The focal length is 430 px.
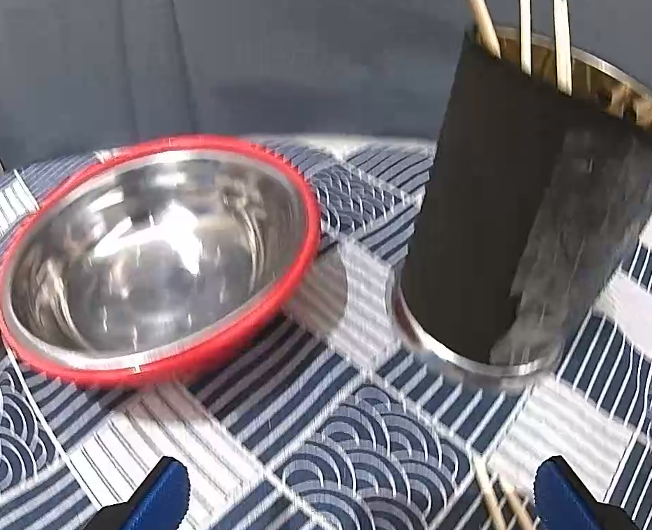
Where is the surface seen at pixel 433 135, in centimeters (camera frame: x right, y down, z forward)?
(9.8, -12.4, 38.2)

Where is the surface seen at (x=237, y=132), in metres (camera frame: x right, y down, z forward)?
(-0.080, -0.123, 0.374)

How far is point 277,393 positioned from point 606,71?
23.9 cm

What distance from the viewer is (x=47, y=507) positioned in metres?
0.154

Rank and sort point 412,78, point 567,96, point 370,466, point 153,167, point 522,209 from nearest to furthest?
point 567,96 → point 522,209 → point 370,466 → point 153,167 → point 412,78

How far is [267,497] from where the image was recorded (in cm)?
17.0

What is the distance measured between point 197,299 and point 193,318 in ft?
0.041

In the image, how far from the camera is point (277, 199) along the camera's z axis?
235mm

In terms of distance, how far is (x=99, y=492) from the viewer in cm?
16.4

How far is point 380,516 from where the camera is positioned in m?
0.166

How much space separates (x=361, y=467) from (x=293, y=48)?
30.8cm

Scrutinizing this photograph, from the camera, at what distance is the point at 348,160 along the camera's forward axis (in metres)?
0.362

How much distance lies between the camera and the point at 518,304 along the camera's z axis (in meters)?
0.170

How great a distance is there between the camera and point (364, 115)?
14.50 inches

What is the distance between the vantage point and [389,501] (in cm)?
17.1

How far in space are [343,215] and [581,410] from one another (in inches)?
8.13

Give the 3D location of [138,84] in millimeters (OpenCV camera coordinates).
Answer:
(-164, -164, 329)

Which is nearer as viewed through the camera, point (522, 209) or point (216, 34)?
point (522, 209)

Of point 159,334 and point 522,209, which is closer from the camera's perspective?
point 522,209

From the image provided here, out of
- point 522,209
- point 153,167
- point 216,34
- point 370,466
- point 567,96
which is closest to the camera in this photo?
point 567,96

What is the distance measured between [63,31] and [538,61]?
35.8cm

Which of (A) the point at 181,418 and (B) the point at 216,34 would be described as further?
(B) the point at 216,34

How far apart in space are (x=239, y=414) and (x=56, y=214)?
166mm
